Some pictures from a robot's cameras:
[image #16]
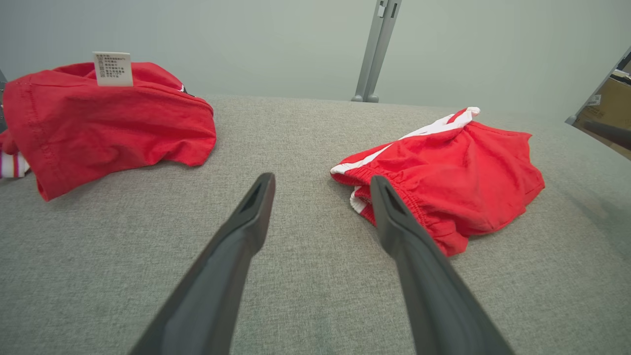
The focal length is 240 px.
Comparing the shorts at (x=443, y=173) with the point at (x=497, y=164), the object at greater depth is the point at (x=497, y=164).
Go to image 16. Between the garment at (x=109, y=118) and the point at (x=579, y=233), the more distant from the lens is the point at (x=579, y=233).
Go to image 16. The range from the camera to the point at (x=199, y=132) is 24.8 centimetres.
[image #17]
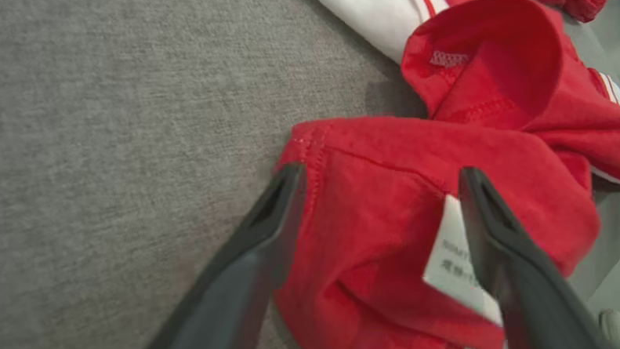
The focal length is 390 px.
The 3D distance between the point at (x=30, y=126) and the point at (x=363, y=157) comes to 8.5 centimetres.
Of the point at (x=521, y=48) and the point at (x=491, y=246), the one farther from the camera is the point at (x=521, y=48).
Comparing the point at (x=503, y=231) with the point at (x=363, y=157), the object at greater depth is the point at (x=363, y=157).
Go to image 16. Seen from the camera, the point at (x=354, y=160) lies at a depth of 24.2 centimetres.
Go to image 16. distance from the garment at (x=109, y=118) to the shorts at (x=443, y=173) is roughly 28.9 centimetres
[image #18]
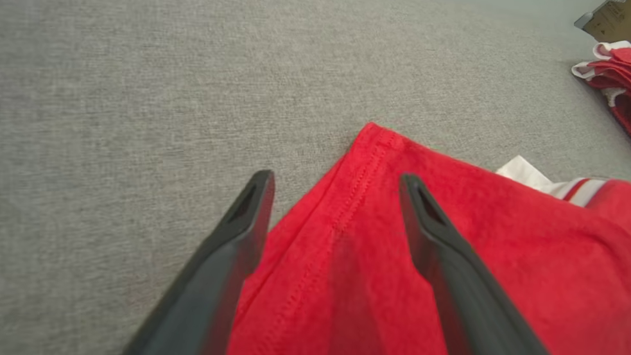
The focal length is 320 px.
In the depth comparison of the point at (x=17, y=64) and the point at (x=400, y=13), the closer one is the point at (x=17, y=64).
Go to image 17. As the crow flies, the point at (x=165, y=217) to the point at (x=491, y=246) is 8.4 centimetres.
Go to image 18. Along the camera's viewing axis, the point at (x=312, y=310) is 12.5 centimetres out.
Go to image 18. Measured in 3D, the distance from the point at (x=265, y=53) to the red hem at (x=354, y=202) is 10.1 centimetres.
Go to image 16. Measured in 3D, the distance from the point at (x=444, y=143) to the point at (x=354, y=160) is 14.2 centimetres.
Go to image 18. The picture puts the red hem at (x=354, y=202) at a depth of 15.2 centimetres.
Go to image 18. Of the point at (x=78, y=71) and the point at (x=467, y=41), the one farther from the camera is the point at (x=467, y=41).
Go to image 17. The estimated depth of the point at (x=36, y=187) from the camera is 9.9 centimetres.
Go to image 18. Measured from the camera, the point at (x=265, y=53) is 18.0 centimetres away.
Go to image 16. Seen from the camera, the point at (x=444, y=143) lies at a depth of 30.3 centimetres.
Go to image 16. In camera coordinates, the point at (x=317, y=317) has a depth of 16.1 centimetres.
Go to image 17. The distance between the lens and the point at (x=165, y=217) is 11.1 centimetres.
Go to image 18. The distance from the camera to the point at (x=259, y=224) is 8.8 centimetres.
